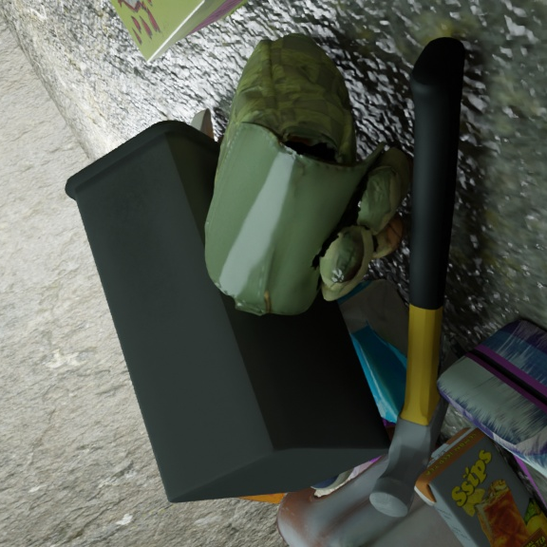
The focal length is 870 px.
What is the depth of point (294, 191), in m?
0.458
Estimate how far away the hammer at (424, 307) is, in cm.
51.8
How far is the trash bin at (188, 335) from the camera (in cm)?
60.3
